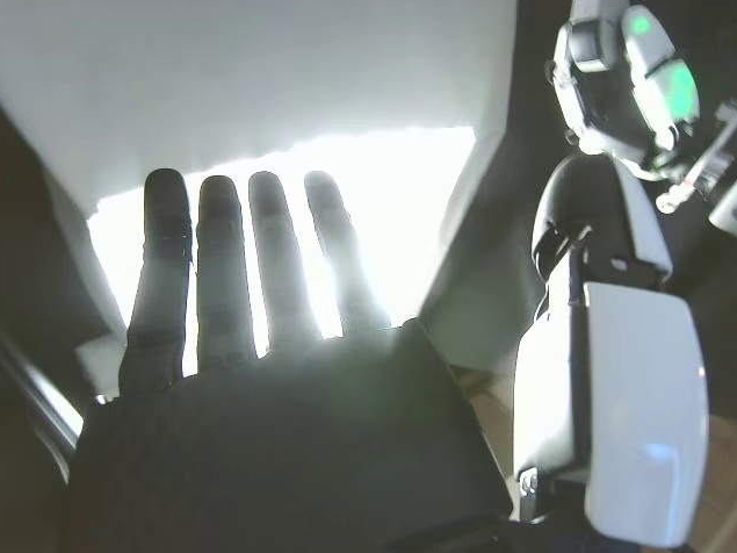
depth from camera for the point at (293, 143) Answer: 40.1 centimeters
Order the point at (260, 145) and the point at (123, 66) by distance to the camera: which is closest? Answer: the point at (123, 66)
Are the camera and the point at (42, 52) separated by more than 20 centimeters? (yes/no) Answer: yes
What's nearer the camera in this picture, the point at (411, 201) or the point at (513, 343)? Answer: the point at (411, 201)
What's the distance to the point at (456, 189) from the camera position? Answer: 62.3 centimeters
